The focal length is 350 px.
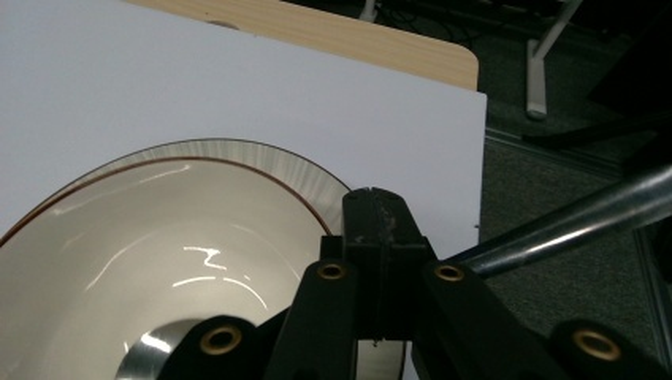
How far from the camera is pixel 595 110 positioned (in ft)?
4.39

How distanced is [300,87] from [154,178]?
0.16 metres

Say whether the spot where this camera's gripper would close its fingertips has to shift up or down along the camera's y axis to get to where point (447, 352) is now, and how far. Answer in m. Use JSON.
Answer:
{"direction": "down", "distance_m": 0.021}

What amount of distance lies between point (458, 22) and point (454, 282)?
5.943 feet

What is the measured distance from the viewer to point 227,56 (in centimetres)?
27.9

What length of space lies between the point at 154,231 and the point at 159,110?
0.13 m

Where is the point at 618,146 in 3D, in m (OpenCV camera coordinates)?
(1.022, -0.157, 1.233)

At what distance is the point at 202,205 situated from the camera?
0.459 ft

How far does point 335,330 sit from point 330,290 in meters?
0.01

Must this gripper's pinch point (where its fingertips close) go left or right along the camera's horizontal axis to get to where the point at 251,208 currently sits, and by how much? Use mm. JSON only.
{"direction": "left", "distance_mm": 43}

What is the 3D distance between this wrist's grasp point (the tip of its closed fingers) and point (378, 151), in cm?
13.0

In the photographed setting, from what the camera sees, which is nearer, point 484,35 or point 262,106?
point 262,106

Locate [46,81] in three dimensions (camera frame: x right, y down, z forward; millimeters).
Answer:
(-208, -78, 246)

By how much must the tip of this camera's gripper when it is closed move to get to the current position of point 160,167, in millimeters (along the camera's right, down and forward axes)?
(-74, -15, 16)

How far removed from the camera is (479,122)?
0.26m

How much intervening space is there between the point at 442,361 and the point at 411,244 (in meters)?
0.03

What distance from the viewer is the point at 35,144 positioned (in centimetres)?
21.5

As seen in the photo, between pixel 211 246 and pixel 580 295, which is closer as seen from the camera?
pixel 211 246

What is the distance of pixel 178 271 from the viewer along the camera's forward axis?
150 mm

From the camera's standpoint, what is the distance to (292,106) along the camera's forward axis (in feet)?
0.83

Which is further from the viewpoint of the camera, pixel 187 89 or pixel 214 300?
pixel 187 89

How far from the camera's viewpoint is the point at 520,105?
4.327 feet

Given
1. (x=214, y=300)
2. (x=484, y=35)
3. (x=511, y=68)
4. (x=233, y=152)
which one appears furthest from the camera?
(x=484, y=35)

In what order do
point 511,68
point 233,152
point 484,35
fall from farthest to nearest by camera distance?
point 484,35, point 511,68, point 233,152

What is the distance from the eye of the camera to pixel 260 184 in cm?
13.5

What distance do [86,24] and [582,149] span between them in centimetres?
142.1

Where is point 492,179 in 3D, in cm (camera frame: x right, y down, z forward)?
(50.3, -3.3, 110.4)
